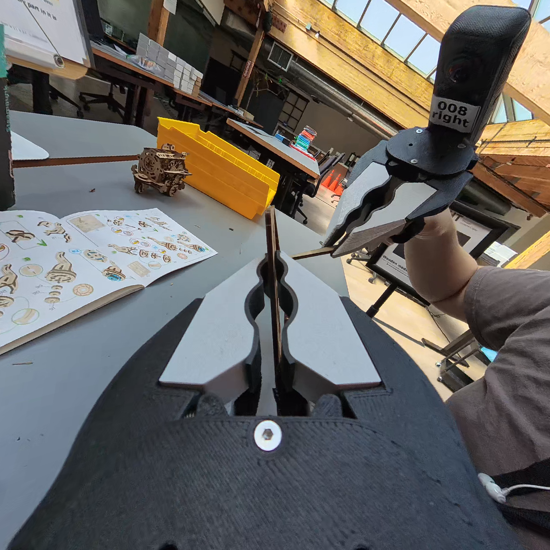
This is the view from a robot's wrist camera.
From this vantage point, how far off is the spot at <271, 231> (mm)? Digits only. Answer: 116
How far does the camera sit from the spot at <235, 332> (mm)? Digits only. Answer: 80
What's the z-distance of the spot at <206, 135> from the camera (mm)? Digits only. Answer: 686
In this picture, how far from the camera is the spot at <245, 330> (mm)? Digits only. Answer: 81
